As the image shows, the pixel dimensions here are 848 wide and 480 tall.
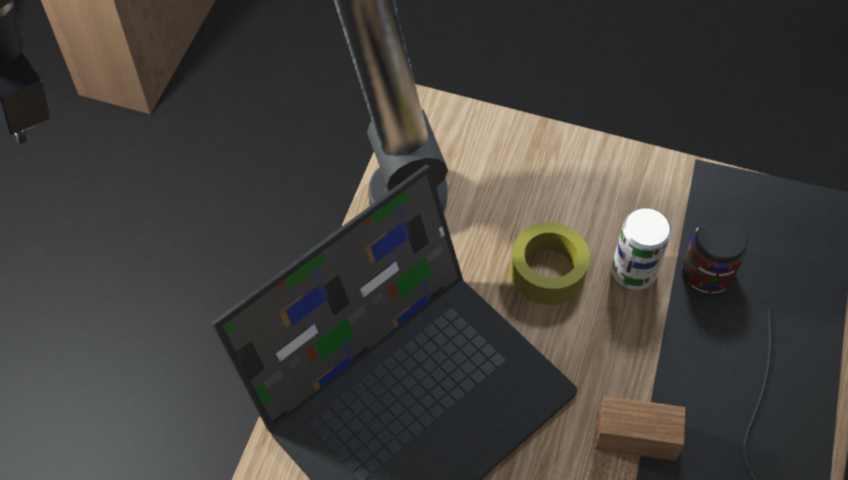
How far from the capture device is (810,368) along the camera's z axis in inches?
62.96

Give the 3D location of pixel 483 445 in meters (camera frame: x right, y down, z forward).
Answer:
(0.079, 0.272, 1.526)

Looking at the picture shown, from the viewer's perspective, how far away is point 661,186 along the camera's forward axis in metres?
1.76

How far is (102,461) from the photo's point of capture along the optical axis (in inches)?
85.39

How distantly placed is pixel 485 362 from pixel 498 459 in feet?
0.47

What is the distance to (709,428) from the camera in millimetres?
1552

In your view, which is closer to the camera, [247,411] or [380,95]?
[380,95]

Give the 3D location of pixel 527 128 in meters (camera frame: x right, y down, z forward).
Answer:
(0.164, -0.176, 1.819)

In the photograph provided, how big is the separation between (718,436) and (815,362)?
0.19 m

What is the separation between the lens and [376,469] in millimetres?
1507

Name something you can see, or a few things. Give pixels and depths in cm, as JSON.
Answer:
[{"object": "laptop", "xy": [389, 353], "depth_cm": 159.7}, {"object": "can", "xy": [641, 248], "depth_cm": 156.6}]

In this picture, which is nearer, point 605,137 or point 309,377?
point 309,377

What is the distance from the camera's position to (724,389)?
1582 millimetres

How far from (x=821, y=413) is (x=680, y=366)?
19.6 cm

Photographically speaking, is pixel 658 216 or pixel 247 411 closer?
pixel 658 216

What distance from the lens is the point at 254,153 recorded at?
2548 mm

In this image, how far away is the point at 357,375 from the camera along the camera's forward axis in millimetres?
1579

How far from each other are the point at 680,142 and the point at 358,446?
1.33 metres
